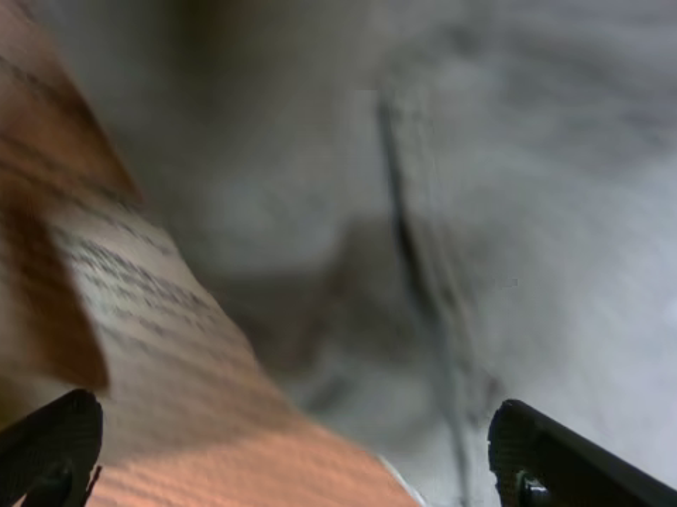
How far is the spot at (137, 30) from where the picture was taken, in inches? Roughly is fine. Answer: 3 inches from the camera.
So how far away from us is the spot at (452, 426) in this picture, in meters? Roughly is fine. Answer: The spot at (452, 426) sits about 0.14 meters away.
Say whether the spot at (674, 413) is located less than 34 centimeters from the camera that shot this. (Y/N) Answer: Y.
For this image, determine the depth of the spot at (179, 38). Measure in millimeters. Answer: 71 millimeters or so.
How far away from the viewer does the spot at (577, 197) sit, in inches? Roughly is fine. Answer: Looks like 5 inches.
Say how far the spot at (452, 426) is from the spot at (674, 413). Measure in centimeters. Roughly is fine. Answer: It comes to 11 centimeters.
